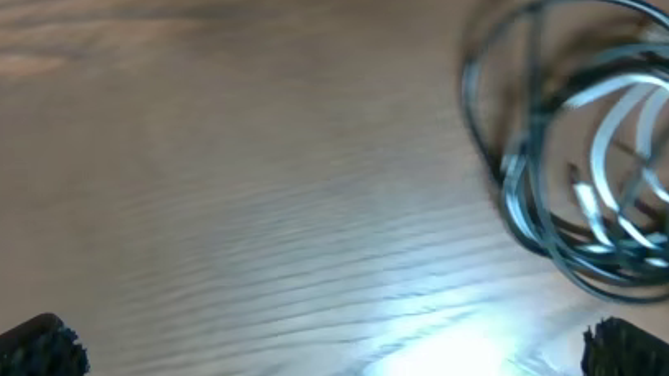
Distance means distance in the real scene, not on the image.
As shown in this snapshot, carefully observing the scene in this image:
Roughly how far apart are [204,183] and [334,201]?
0.220ft

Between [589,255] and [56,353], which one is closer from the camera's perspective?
[56,353]

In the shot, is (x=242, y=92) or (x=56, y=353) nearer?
(x=56, y=353)

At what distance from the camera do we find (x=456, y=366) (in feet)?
0.947

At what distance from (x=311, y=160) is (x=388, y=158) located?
0.039 metres

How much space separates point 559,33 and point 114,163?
0.774ft

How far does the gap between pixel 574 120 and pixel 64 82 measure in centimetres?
26.0

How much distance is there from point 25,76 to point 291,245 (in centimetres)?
16.0

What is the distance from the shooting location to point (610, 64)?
25.0cm

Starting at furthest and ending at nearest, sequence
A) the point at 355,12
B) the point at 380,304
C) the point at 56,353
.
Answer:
the point at 380,304
the point at 355,12
the point at 56,353

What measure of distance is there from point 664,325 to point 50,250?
0.327 meters

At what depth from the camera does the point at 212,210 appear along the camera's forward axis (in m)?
0.276

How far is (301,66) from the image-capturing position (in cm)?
26.7

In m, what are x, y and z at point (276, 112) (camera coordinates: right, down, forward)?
(-0.029, -0.039, 0.270)

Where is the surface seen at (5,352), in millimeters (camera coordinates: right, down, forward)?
(-49, 24, 80)

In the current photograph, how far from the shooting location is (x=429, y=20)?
0.264 metres

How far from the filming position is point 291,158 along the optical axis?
0.895 ft

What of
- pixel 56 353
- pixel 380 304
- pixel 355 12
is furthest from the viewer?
pixel 380 304

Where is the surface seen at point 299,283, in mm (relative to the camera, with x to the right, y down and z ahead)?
(-18, 49, 282)

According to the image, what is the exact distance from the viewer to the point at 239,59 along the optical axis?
0.266 meters

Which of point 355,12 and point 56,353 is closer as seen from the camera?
point 56,353

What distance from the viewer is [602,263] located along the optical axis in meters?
0.272

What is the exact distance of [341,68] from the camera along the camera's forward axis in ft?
0.875
